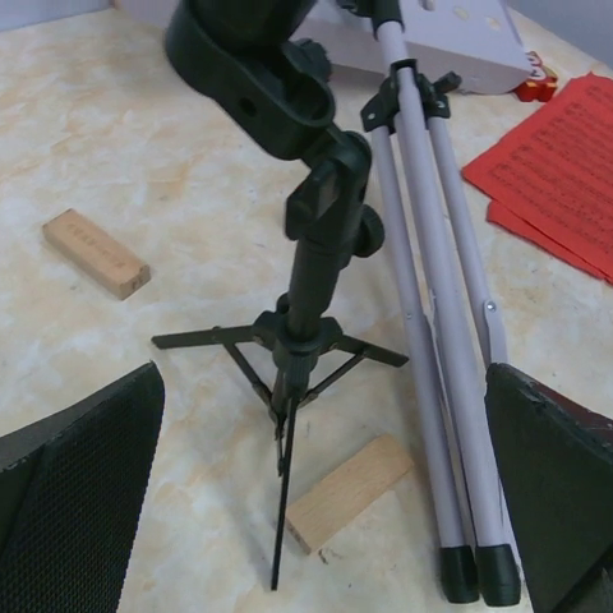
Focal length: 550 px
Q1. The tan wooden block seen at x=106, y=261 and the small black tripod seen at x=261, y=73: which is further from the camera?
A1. tan wooden block

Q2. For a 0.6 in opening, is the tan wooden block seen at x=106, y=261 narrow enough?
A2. Nope

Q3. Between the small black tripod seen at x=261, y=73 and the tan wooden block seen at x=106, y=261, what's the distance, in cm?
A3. 23.5

